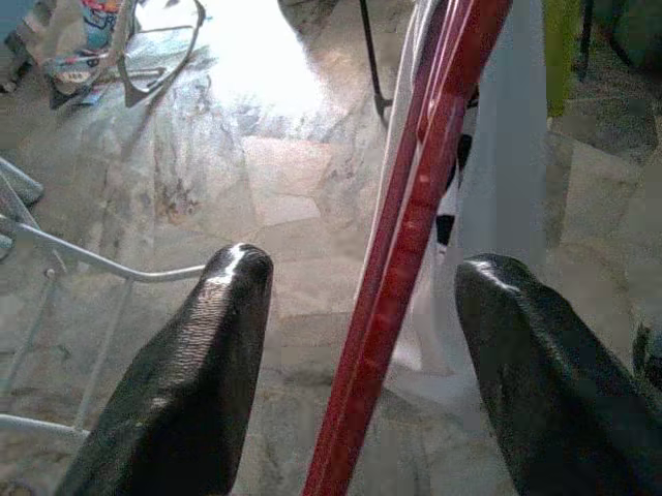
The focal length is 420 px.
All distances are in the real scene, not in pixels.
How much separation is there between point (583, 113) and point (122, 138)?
1.395m

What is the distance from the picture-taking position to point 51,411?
920 mm

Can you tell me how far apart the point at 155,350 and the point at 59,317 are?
47.44 inches

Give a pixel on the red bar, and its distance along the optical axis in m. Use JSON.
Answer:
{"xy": [414, 237], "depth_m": 0.098}

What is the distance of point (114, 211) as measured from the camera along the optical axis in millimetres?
1214

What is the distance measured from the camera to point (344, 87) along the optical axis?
1302 millimetres

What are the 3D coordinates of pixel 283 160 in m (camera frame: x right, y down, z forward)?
(-0.141, -0.243, 1.182)

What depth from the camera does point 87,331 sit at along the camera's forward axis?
39.74 inches

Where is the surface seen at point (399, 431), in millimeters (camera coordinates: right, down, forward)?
(117, 330, 745)

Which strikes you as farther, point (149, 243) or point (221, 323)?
point (149, 243)

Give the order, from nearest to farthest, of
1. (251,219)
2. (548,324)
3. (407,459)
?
(548,324), (407,459), (251,219)

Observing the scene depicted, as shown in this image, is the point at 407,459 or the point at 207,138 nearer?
the point at 407,459

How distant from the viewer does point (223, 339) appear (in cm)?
6.5

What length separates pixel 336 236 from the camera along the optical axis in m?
0.996

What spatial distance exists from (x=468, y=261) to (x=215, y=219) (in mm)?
1069

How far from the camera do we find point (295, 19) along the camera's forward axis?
5.272ft

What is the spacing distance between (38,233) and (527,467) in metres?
0.924

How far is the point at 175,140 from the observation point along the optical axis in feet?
4.395
